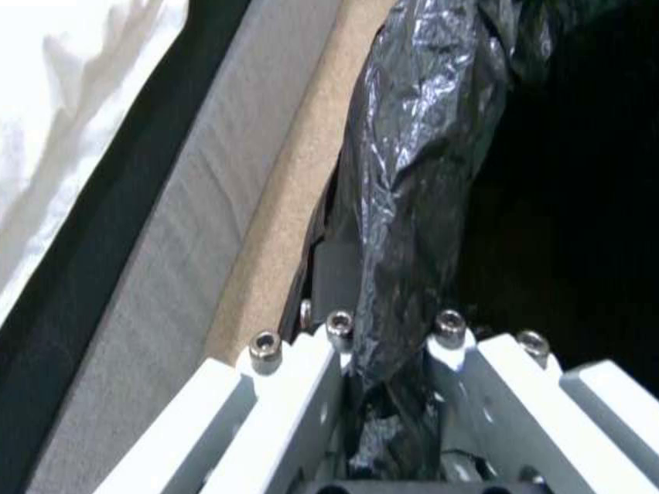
The camera's distance to point [29, 117] comes out to 26 centimeters.
Between point [404, 49] and point [310, 369], the one that lies farther from the camera is point [404, 49].
Relative to the camera, point [41, 3] sits at a depth of 25 centimeters.
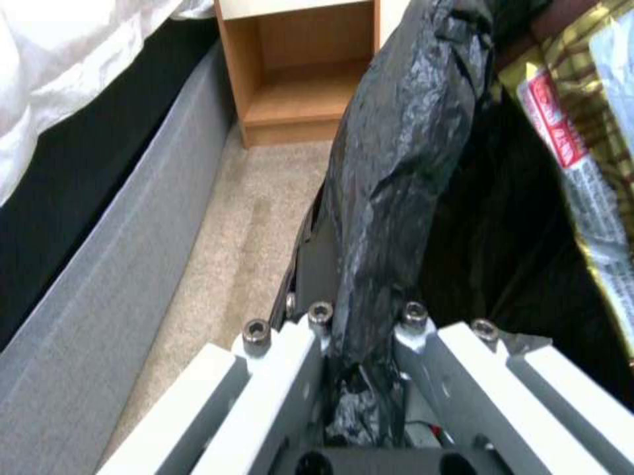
The camera's distance to point [78, 439] comes out to 45 centimeters.
Between point [78, 211] and point [155, 331], the one that lies farther from the camera is point [155, 331].
Relative to the camera, point [27, 245] sits at a depth of 41 centimeters.
